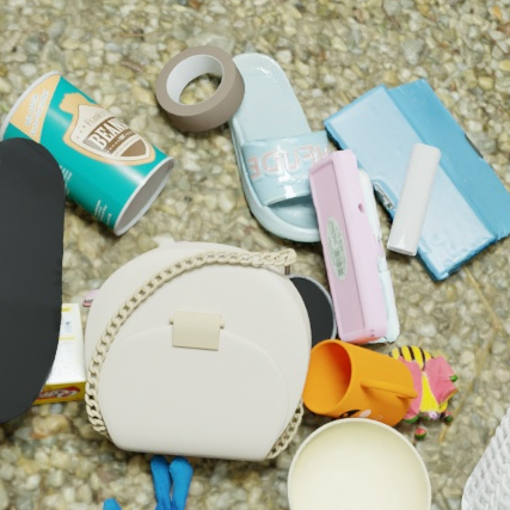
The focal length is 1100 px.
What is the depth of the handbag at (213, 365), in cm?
107.1
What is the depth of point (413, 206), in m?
1.244
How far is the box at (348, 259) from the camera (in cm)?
118.2
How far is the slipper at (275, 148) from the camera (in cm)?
122.4
